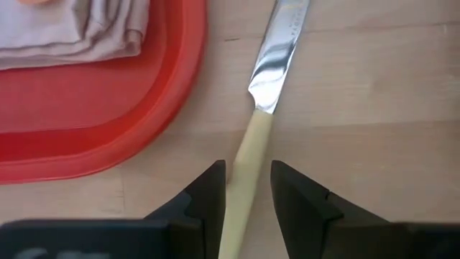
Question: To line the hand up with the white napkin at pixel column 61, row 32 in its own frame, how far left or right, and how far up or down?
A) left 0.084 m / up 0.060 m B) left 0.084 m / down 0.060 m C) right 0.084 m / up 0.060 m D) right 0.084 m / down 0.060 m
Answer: A

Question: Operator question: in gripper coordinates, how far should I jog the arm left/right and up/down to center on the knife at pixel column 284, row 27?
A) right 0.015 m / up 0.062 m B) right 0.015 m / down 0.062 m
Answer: A

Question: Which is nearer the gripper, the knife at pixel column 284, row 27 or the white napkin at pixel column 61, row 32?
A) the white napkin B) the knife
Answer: B

